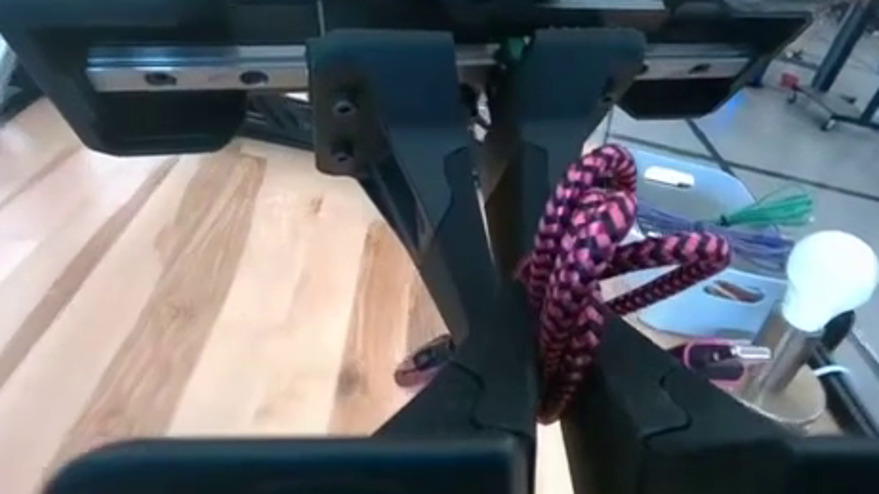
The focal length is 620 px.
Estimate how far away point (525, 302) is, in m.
0.096
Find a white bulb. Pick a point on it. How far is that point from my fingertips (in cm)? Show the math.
Where the fingertips would meet: at (546, 309), depth: about 10.9 cm
White bulb: at (834, 260), depth: about 43.5 cm
Ahead = object depth - fingertip depth = 43.5 - 10.9 = 32.6 cm
Right of the fingertips: about 23.5 cm
Down from the fingertips: about 2.1 cm
Total distance = sqrt(ahead^2 + right^2 + down^2) = sqrt(32.6^2 + 23.5^2 + 2.1^2) = 40.2 cm
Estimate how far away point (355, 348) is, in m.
0.433
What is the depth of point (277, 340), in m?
0.421
